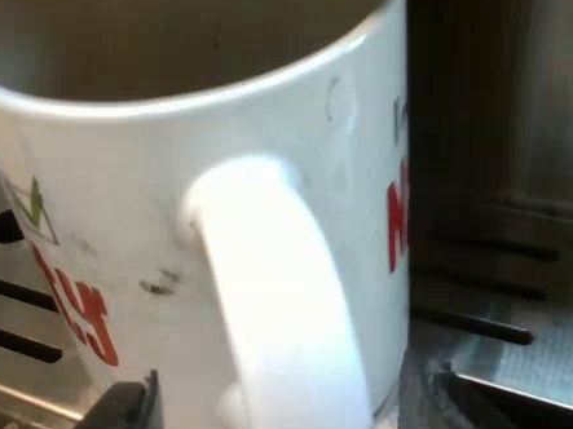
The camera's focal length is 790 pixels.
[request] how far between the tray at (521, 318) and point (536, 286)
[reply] 1.3 centimetres or so.
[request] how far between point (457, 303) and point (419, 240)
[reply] 2.9 centimetres or so.
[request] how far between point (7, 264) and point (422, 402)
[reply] 18.5 centimetres or so.
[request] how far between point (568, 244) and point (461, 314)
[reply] 4.2 centimetres or so.
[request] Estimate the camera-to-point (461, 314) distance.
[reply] About 21.7 centimetres.
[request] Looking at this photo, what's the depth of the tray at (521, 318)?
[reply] Estimated at 21.3 centimetres.
